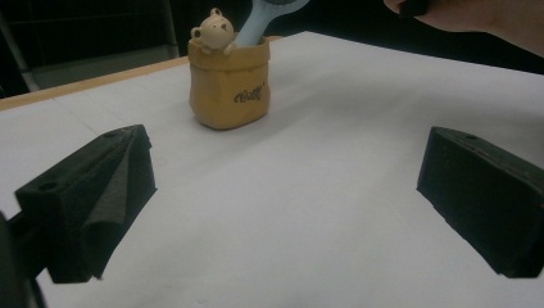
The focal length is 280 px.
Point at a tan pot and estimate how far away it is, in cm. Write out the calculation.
Position in the image: (229, 99)
Edge pixels: (191, 85), (268, 83)
Size in the image = √((268 − 191)² + (85 − 83)²) = 77 px
Actual size ≈ 10.5 cm
Distance from the camera = focal length × actual size ÷ size in the image = 280 × 10.5 ÷ 77 = 38.2 cm
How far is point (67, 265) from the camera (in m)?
0.060
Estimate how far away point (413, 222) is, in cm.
25.7
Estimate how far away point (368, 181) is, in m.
0.301
